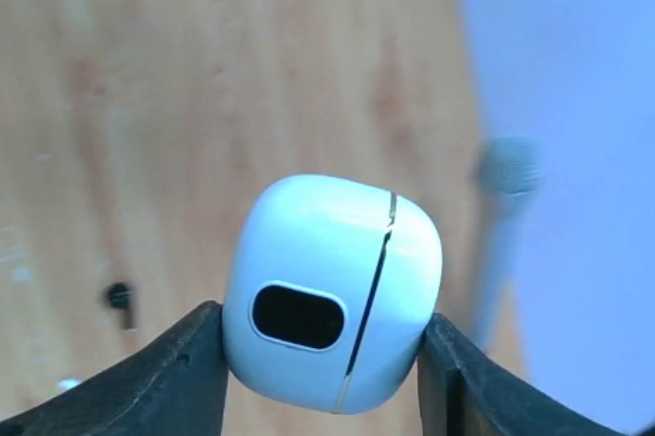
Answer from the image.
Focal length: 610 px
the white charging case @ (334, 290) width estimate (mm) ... 42
